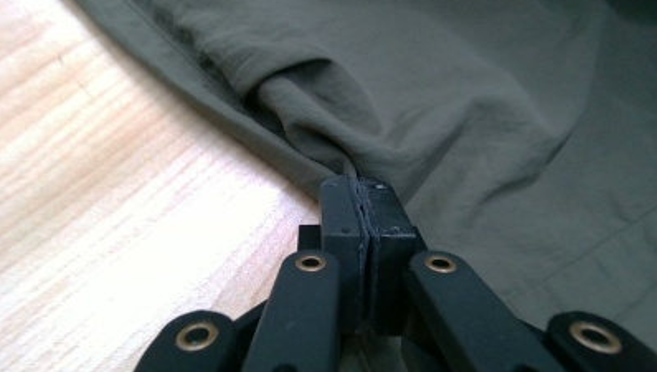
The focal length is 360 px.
1. How far away does pixel column 225, row 116 sit from the point where this was shot?
a: 5.4 cm
b: 7.7 cm
c: 15.8 cm
d: 11.0 cm
d: 11.0 cm
2. How much distance separates the camera from pixel column 142, row 311?
a: 9.9 cm
b: 21.0 cm
c: 44.9 cm
a: 9.9 cm
3. Of pixel column 330, row 152 and pixel column 438, row 106, is the latter farther from the camera?
a: No
b: Yes
b: Yes
4. Of pixel column 98, row 126 and pixel column 550, row 159, which one is farther from the camera?
a: pixel column 550, row 159
b: pixel column 98, row 126
a: pixel column 550, row 159
